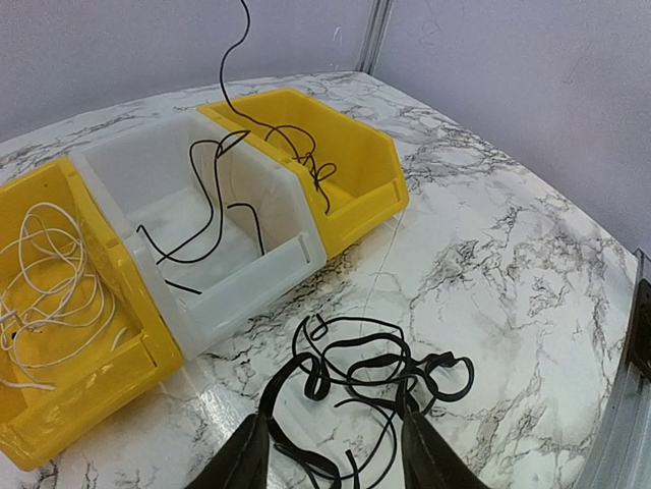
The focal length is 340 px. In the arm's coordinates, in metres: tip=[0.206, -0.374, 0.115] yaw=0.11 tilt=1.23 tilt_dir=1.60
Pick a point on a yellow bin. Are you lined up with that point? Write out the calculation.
Yellow bin: at (98, 381)
Going straight down, the gripper lands at: (296, 475)
Offset right in the image: about -0.109 m
Offset up in the image: about 0.023 m
Image right, in the arm's axes = (cos(yaw), sin(yaw)) = (cos(0.11), sin(0.11)) = (0.994, 0.110)
Image up, in the arm's axes = (-sin(yaw), cos(yaw)) = (-0.110, 0.994)
Move = offset right * image right + offset up * image up = -0.109 * (0.994, 0.110) + 0.023 * (-0.110, 0.994) = (-0.111, 0.011) m
Target = tip + move = (0.206, -0.374) + (-0.111, 0.011) = (0.095, -0.363) m
Distance to move = sqrt((-0.111)^2 + 0.011^2) = 0.112 m
Lined up (within 0.02 m)? 0.112 >= 0.02, so no
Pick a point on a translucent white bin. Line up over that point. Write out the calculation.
Translucent white bin: at (138, 177)
Going straight down, the gripper lands at: (296, 475)
Offset right in the image: about -0.159 m
Offset up in the image: about 0.204 m
Image right, in the arm's axes = (cos(yaw), sin(yaw)) = (cos(0.11), sin(0.11)) = (0.994, 0.110)
Image up, in the arm's axes = (-sin(yaw), cos(yaw)) = (-0.110, 0.994)
Move = offset right * image right + offset up * image up = -0.159 * (0.994, 0.110) + 0.204 * (-0.110, 0.994) = (-0.180, 0.185) m
Target = tip + move = (0.206, -0.374) + (-0.180, 0.185) = (0.026, -0.189) m
Distance to move = sqrt((-0.180)^2 + 0.185^2) = 0.258 m
Lined up already (within 0.02 m)? 0.258 >= 0.02, so no
